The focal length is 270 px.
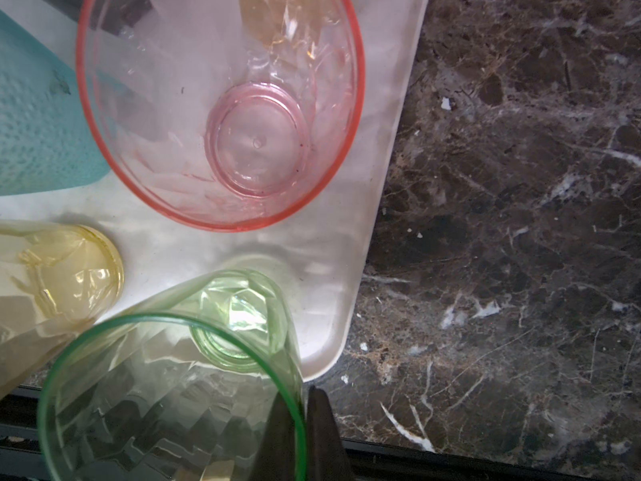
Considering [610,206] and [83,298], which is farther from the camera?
[610,206]

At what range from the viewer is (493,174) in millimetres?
192

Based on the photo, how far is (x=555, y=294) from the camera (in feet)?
0.683

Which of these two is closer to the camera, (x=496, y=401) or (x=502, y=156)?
(x=502, y=156)

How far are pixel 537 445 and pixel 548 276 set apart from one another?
127 mm

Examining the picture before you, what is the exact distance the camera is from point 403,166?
184 millimetres

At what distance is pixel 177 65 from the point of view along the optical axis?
15.6 centimetres

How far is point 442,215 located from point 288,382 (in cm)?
15.2

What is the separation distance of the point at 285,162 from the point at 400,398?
17.9cm

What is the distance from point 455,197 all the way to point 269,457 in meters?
0.180

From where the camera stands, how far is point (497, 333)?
0.207 m

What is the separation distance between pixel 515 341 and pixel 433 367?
62mm

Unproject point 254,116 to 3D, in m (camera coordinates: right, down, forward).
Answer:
(-0.041, -0.071, 0.165)

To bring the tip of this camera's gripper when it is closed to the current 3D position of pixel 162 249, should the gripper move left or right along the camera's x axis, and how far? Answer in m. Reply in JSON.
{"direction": "left", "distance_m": 0.096}

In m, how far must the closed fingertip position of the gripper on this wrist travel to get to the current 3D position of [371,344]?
0.113

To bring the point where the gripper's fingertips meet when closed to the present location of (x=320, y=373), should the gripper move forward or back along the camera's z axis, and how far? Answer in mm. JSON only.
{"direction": "forward", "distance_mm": 86}

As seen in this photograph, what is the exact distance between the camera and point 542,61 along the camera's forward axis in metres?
0.186

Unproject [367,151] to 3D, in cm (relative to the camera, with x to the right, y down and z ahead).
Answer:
(2.9, -5.2, 17.5)

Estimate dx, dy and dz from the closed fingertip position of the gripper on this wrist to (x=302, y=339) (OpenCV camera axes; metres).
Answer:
(-0.006, 0.011, 0.093)

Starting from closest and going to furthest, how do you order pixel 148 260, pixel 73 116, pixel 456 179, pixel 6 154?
pixel 6 154
pixel 73 116
pixel 148 260
pixel 456 179

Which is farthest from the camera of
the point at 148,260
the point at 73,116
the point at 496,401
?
the point at 496,401

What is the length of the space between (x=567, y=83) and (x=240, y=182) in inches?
8.55

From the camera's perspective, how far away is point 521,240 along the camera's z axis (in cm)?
20.0

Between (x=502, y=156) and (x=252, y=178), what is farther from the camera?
(x=502, y=156)

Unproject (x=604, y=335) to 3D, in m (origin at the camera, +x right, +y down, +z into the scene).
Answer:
(0.208, 0.066, 0.217)

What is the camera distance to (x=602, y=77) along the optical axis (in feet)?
0.631

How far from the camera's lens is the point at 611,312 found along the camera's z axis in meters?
0.215
